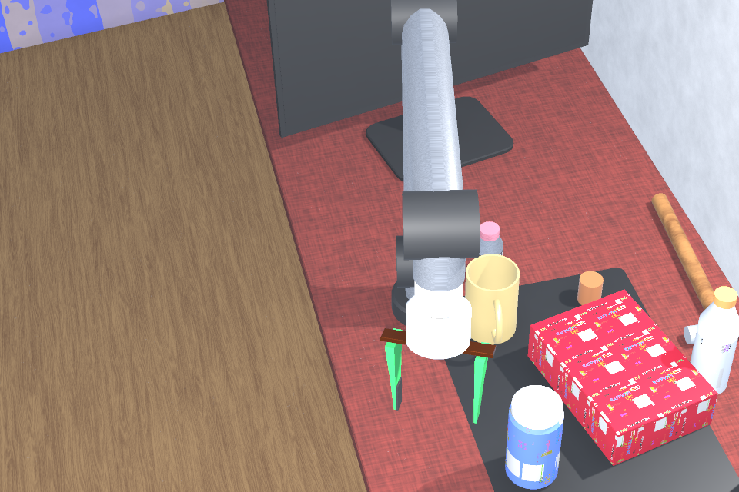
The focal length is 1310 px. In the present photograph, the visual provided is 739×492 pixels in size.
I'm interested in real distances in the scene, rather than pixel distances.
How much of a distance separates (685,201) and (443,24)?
1.232 meters

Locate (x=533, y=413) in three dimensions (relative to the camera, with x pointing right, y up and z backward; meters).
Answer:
(0.205, -0.210, -1.637)

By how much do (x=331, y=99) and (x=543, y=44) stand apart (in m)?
0.395

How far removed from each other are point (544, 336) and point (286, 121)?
22.15 inches

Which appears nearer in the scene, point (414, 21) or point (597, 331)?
point (414, 21)

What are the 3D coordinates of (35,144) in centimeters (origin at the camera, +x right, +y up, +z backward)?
(-90.6, 27.6, -354.4)

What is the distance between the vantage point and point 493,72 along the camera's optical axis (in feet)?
7.284

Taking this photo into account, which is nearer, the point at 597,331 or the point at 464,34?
the point at 597,331

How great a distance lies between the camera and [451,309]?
1.475m

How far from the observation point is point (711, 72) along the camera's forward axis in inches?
97.37

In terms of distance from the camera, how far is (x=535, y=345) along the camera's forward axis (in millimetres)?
1855

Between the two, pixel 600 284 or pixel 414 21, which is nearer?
pixel 414 21

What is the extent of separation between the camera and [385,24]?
6.747 ft

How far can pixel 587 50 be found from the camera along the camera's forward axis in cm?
312.2

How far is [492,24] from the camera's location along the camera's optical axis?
7.061 feet

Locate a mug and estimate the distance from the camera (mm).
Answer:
(493, 304), 1855 mm

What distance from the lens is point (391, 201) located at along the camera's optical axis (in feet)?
7.073

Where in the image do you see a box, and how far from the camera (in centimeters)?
(621, 376), 177.4 centimeters

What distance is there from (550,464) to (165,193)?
1898 mm
